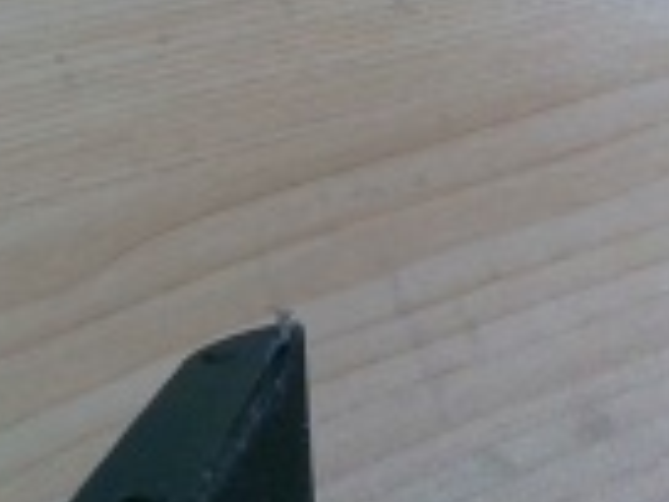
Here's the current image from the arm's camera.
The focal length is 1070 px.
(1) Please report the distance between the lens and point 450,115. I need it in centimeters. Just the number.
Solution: 19.6
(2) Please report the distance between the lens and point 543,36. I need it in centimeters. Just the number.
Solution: 20.5
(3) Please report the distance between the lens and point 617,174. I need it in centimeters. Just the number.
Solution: 18.5
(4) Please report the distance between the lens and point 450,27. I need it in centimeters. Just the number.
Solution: 20.8
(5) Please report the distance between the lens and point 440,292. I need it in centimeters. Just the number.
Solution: 17.4
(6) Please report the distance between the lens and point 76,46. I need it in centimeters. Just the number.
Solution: 21.3
